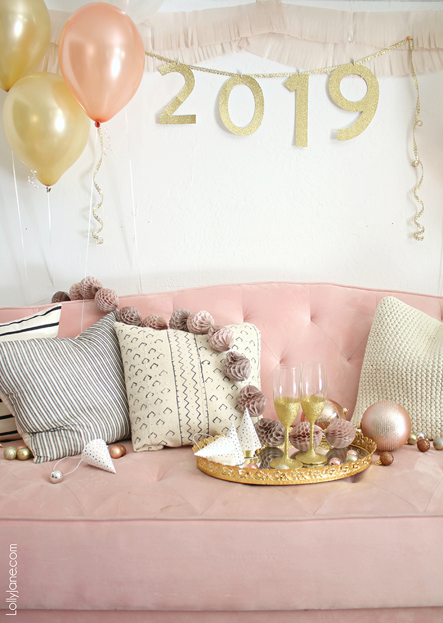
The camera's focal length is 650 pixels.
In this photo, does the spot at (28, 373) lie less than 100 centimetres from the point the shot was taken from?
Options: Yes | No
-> No
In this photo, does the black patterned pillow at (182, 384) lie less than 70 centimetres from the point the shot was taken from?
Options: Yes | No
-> No
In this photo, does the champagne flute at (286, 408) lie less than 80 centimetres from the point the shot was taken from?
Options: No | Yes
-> No
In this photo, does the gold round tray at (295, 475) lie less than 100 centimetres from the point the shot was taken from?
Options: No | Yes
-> No
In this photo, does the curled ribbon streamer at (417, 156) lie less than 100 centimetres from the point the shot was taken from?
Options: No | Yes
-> No
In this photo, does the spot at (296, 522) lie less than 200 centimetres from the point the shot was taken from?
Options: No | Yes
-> Yes
